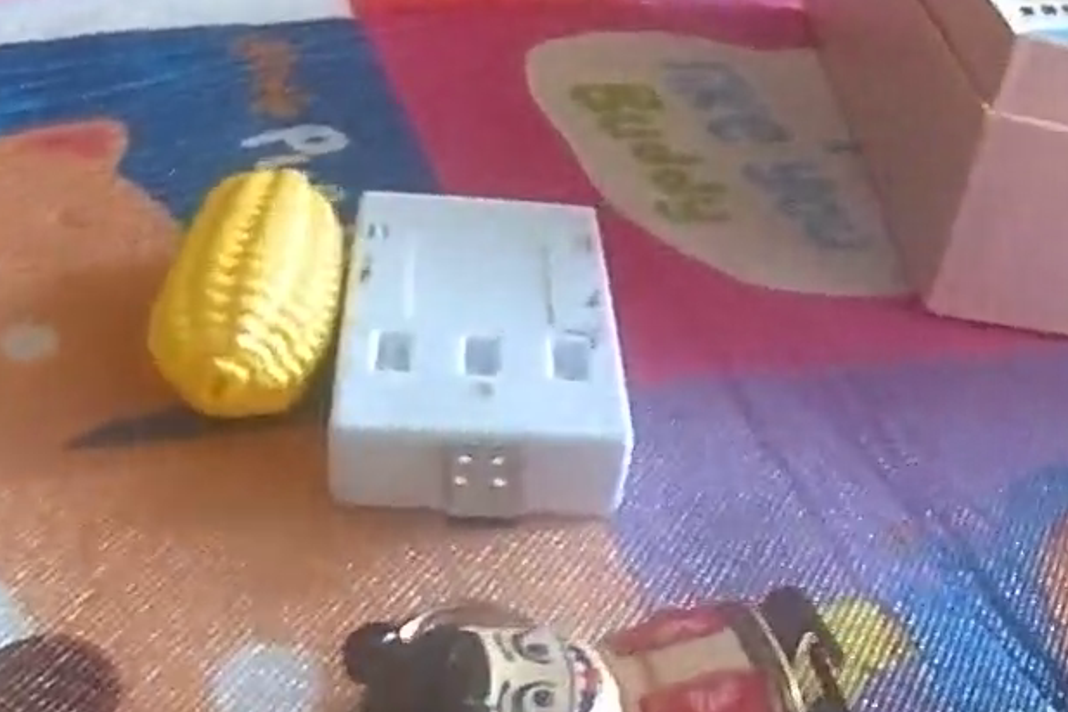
[request] Which lateral direction should the pink box near (1056, 187) be displaced in so that it is horizontally centred in the frame, the camera remaining stationary?
[reply] left
[request] In image coordinates, is the white charger box near (478, 392) located right or left of the yellow toy corn?
[reply] right
[request] If the fingers spread to 48 mm, is the yellow toy corn too wide for them?
[reply] No
[request] Is the white charger box near (478, 392) narrow enough for a 70 mm grip?
[reply] Yes
